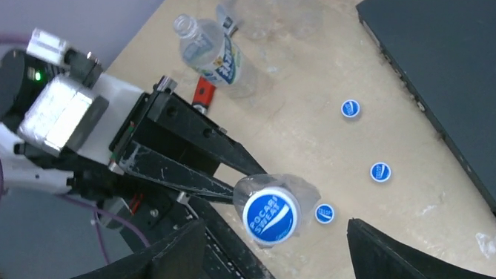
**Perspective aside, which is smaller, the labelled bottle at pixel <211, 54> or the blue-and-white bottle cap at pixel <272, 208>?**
blue-and-white bottle cap

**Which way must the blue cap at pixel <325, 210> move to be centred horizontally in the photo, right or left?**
left

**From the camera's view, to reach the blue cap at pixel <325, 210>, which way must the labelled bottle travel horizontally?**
right

